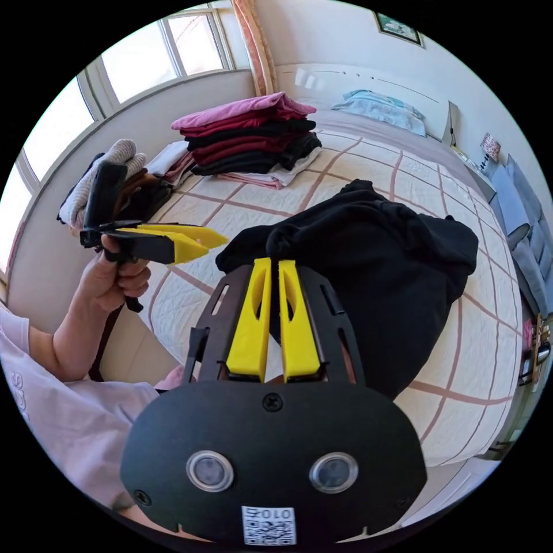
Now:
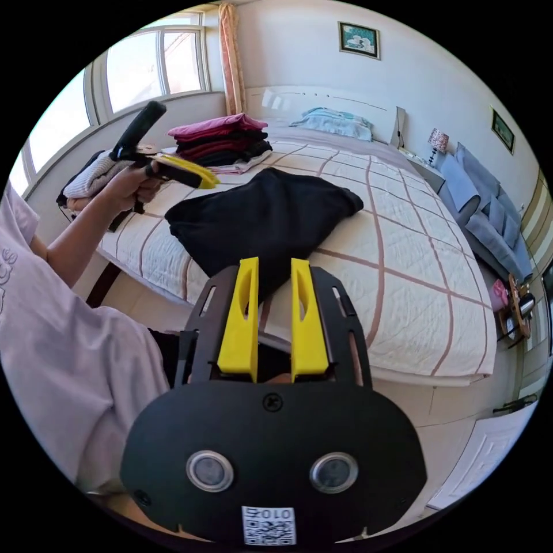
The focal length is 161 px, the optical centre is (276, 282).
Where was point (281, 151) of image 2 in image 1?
[333, 147]
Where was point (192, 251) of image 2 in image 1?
hidden
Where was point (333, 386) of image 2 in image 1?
on the gripper
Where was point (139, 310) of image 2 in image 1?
hidden
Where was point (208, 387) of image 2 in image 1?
on the gripper
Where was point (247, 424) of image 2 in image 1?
on the gripper
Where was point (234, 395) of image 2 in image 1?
on the gripper
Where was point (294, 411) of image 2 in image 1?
on the gripper
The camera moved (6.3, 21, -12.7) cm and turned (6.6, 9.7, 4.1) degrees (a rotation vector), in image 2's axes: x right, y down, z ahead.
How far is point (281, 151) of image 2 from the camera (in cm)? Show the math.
In image 1: (333, 147)
Lens distortion: too large to triangulate
Depth ≈ 66.2 cm
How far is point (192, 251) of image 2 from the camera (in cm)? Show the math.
In image 1: hidden, so can't triangulate
Depth ≈ 29.4 cm
